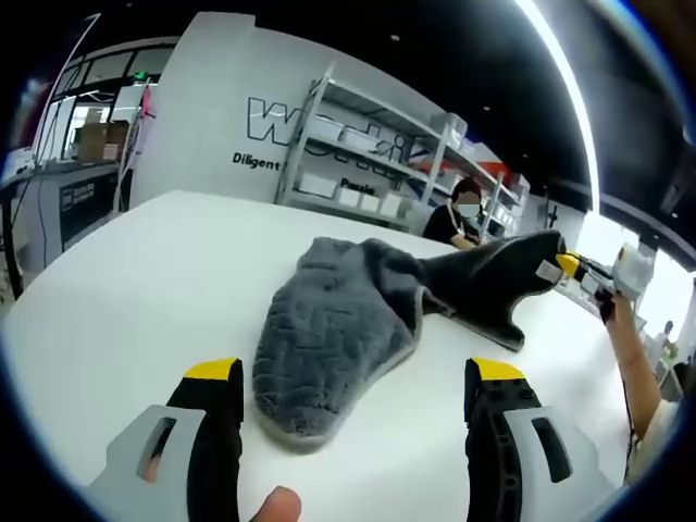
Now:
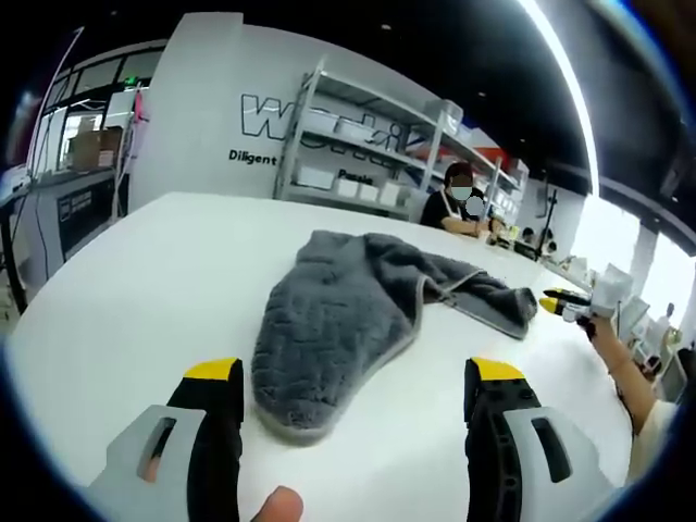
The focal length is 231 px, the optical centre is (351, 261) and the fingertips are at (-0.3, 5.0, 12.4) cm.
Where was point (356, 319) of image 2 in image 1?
[359, 327]
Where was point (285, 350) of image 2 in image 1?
[288, 356]
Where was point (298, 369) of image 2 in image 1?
[301, 375]
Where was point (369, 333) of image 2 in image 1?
[372, 341]
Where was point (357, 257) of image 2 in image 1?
[358, 264]
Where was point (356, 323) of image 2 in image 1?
[359, 331]
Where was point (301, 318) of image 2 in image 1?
[305, 324]
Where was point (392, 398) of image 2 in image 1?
[392, 407]
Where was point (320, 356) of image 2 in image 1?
[324, 363]
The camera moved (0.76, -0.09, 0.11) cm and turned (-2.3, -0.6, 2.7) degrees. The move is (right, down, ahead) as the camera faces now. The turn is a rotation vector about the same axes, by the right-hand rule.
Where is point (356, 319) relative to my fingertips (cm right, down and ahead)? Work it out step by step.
Same point in image 1: (359, 327)
Lens distortion: small
Corrected for the turn = (359, 327) rotated by (2.3, 0.6, -2.7) degrees = (364, 317)
Parallax in x = 364 − 356 = 8 px, too small to triangulate
Depth by eye ≈ 19.7 cm
Right of the camera = (x − centre x) × depth ÷ focal length = (356 − 351) × 19.7 ÷ 231 = 0.4 cm
Down from the camera = (y − centre y) × depth ÷ focal length = (319 − 261) × 19.7 ÷ 231 = 4.9 cm
From the fingertips = (right, down, depth) − fingertips = (0.4, 4.9, 19.7) − (-0.3, 5.0, 12.4) = (0.7, -0.1, 7.3) cm
Would closing now pinch that exact spot? no
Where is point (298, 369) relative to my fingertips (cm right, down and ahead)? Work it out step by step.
Same point in image 1: (301, 375)
Lens distortion: too large to triangulate
Depth by eye ≈ 12.3 cm
Right of the camera ≈ -3.1 cm
Down from the camera ≈ 6.4 cm
From the fingertips = (right, down, depth) − fingertips = (-3.1, 6.4, 12.3) − (-0.3, 5.0, 12.4) = (-2.8, 1.4, -0.1) cm
Would closing now pinch that exact spot? maybe
